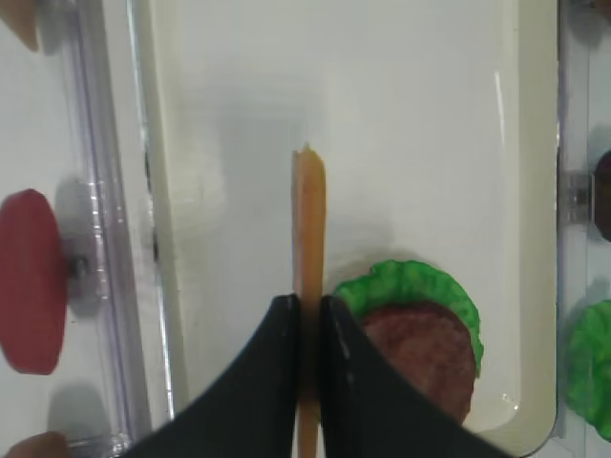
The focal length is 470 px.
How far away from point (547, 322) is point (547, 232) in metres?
0.062

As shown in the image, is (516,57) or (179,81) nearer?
(179,81)

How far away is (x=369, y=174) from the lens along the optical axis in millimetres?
291

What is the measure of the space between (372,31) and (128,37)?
0.456 feet

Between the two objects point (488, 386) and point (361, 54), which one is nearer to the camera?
point (361, 54)

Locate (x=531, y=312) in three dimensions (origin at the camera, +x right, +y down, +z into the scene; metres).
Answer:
(0.156, 0.072, 0.328)

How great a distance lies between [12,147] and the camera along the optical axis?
0.783 ft

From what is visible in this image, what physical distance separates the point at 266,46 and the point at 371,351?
21.8 centimetres

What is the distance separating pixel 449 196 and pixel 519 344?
0.125 metres

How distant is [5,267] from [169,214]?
93mm

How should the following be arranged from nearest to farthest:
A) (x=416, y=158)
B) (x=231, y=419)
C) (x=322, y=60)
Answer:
(x=231, y=419) < (x=322, y=60) < (x=416, y=158)

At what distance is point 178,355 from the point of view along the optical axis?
0.870 ft

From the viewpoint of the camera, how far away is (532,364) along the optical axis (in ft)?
1.091

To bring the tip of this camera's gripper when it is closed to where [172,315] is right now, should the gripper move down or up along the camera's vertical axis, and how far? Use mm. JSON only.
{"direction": "down", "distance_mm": 32}

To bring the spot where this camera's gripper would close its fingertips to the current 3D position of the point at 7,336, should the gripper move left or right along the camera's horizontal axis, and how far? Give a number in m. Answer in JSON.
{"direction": "left", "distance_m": 0.111}

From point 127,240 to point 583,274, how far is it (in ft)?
1.056

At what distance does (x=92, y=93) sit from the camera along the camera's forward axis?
245mm

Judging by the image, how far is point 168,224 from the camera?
0.844ft

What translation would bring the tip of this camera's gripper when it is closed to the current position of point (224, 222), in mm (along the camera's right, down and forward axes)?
(-48, -20, 149)

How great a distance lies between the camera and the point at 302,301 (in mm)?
108

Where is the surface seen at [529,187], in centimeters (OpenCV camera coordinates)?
(15.0, -1.5, 31.7)

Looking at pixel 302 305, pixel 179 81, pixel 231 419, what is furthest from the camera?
pixel 179 81

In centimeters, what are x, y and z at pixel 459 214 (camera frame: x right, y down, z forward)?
(10.1, 0.3, 31.1)

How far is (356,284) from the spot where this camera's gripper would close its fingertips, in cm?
15.2

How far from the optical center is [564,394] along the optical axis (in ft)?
1.141

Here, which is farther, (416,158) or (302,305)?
(416,158)

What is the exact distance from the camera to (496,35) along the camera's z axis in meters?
0.304
